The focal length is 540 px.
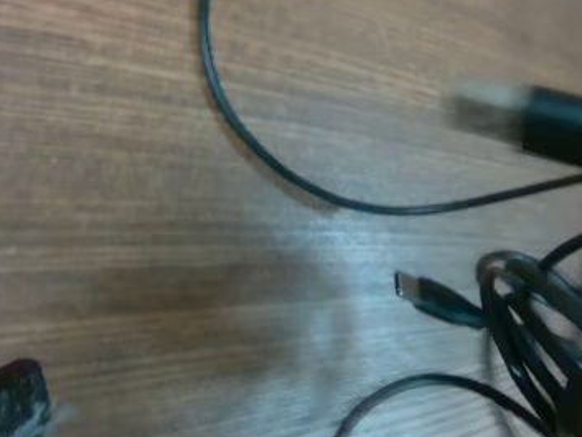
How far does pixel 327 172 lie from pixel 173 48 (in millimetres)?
72

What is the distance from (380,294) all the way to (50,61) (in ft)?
0.48

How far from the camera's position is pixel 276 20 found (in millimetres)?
197

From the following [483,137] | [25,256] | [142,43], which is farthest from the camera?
[483,137]

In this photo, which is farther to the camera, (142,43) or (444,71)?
(444,71)

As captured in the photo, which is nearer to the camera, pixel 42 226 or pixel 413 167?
pixel 42 226

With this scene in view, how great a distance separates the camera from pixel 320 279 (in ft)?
0.67

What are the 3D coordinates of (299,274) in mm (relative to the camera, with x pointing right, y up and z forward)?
(3, -20, 197)

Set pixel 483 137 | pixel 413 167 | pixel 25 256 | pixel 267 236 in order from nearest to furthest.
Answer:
pixel 25 256, pixel 267 236, pixel 413 167, pixel 483 137

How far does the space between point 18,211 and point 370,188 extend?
12.9cm

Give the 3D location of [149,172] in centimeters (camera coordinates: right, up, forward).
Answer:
(-4.4, 1.4, 16.7)

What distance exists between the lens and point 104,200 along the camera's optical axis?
0.16 metres

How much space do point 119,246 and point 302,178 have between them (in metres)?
0.07

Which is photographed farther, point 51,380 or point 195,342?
point 195,342

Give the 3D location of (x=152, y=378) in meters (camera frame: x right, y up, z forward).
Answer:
(-0.042, -0.048, 0.164)

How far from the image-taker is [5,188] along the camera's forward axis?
0.14 metres

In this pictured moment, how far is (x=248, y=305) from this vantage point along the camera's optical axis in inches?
7.27

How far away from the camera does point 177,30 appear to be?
17.5cm

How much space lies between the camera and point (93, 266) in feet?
0.51

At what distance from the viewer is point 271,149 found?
19.3 cm

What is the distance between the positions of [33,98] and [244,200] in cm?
7.2

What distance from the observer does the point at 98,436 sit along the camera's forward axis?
0.15 meters

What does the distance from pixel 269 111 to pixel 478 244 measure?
0.13 meters
